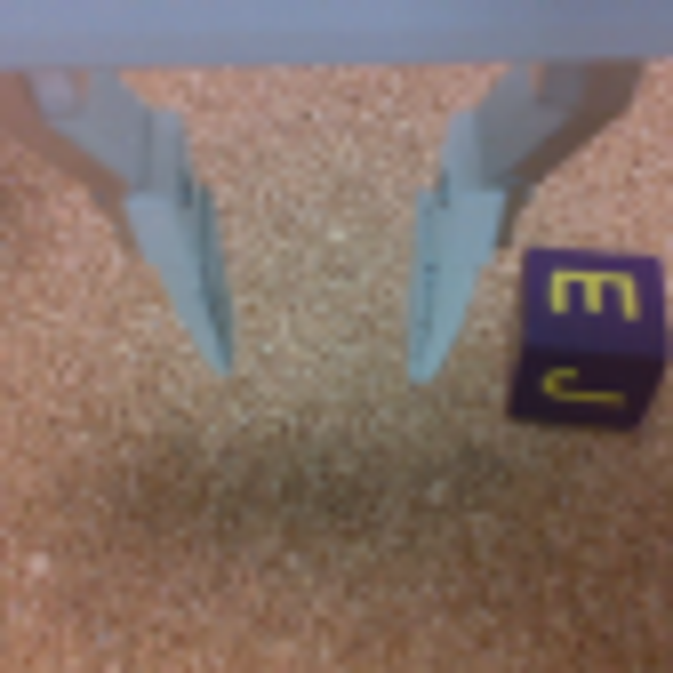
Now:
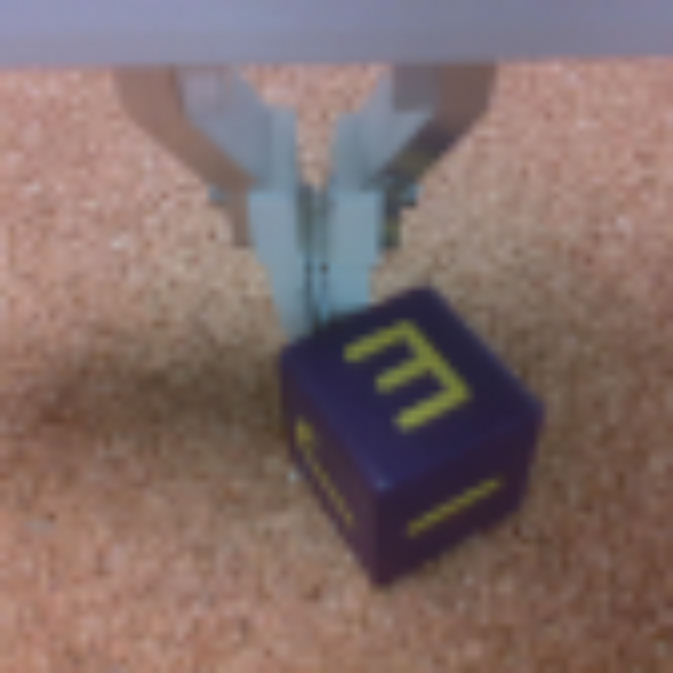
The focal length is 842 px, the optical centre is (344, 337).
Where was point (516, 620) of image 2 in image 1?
out of view
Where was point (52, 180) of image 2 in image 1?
[413, 123]
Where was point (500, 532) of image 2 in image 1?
out of view
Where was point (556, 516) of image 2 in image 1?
out of view
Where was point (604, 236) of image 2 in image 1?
out of view
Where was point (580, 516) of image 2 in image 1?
out of view
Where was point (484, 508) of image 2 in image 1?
out of view
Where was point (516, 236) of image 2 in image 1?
out of view
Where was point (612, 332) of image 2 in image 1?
out of view
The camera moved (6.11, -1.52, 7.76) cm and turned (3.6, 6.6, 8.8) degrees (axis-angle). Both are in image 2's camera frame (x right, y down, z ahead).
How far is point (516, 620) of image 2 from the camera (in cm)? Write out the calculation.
Match in image 1: out of view, so can't triangulate
Depth by eye ~ 15.5 cm
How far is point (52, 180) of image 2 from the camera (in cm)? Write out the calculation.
Match in image 1: (413, 123)
Lens distortion: small
Corrected for the turn = (413, 123) rotated by (-3.6, -6.6, -8.8) degrees = (287, 178)
Disparity in x = 287 - 52 = 235 px
Pixels from centre = 287 - 344 = -57 px
Depth = (focal length * move right - pixels from centre * move ahead) / disparity = (842 * 6.11 - (-57) * 7.76) / 235 = (5144.62 - (-442.32)) / 235 = 5586.94 / 235 = 23.8 cm
